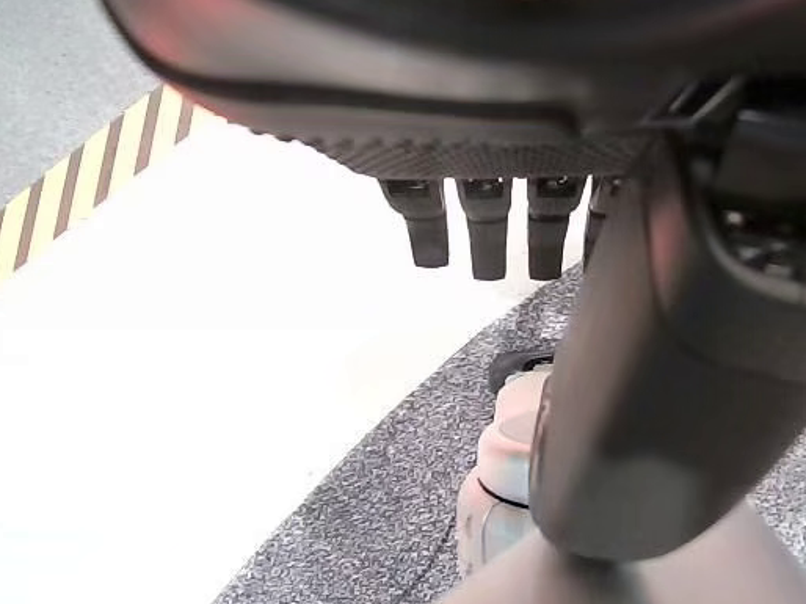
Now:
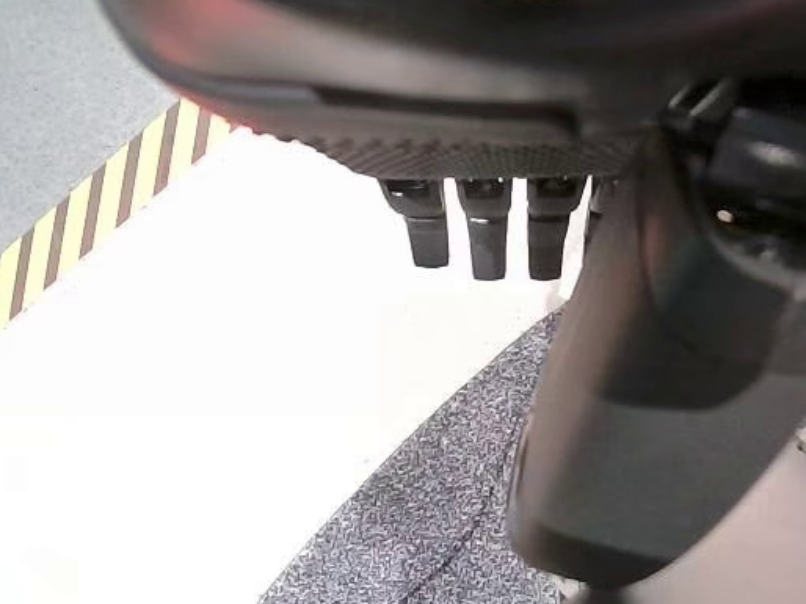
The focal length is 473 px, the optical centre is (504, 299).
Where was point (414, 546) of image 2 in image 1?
[359, 560]
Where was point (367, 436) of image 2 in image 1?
[312, 448]
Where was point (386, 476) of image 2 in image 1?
[330, 488]
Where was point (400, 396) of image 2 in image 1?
[346, 405]
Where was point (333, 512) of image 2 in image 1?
[275, 528]
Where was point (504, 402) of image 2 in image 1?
[451, 408]
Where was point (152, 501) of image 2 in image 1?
[83, 522]
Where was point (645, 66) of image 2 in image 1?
on the gripper
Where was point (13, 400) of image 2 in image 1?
out of view
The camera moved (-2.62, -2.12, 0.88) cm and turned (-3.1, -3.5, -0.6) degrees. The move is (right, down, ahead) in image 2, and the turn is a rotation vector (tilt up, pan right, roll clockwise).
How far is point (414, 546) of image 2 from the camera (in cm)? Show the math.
In image 1: (359, 560)
Lens distortion: small
Without the rotation = (359, 560) rotated by (3.1, 3.5, 0.6) degrees = (391, 522)
Shift in y = 522 - 546 = -24 px
Pixels from centre = 522 - 299 = 223 px
Depth = (focal length · move down - pixels from centre · move ahead) / shift = (473 · (-2.12) - 223 · 0.88) / (-24) = (-1002.76 - 196.24) / (-24) = -1199 / (-24) = 50.0 cm
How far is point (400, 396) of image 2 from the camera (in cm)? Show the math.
In image 1: (346, 405)
Lens distortion: small
Without the rotation = (346, 405) rotated by (3.1, 3.5, 0.6) degrees = (378, 375)
Shift in x = 378 - 400 = -22 px
Pixels from centre = 378 - 504 = -126 px
Depth = (focal length · move right - pixels from centre · move ahead) / shift = (473 · (-2.62) - (-126) · 0.88) / (-22) = (-1239.26 - (-110.88)) / (-22) = -1128.38 / (-22) = 51.3 cm
